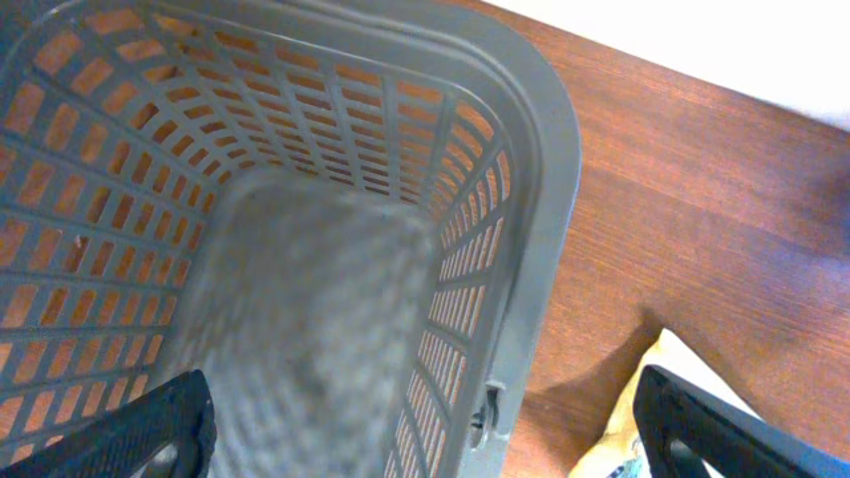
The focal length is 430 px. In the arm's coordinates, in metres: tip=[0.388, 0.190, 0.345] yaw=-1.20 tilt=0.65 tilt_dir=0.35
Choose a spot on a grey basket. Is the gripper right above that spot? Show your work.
Grey basket: pixel (290, 163)
Spot straight below the gripper: (420, 340)
Gap right in the image ≈ -0.127 m
Gap up in the image ≈ 0.166 m
Image right, in the arm's axes = (cos(yaw), sin(yaw)) = (cos(-1.20), sin(-1.20)) = (0.362, -0.932)
Image up, in the arm's axes = (-sin(yaw), cos(yaw)) = (0.932, 0.362)
Move = gap right · image right + gap up · image up = -0.127 · (0.362, -0.932) + 0.166 · (0.932, 0.362) = (0.109, 0.178) m
Target = tip + move = (0.388, 0.190) + (0.109, 0.178) = (0.497, 0.368) m
Length of the move = √(0.109² + 0.178²) = 0.209 m
Lined up (within 0.02 m)? 0.209 ≥ 0.02, so no
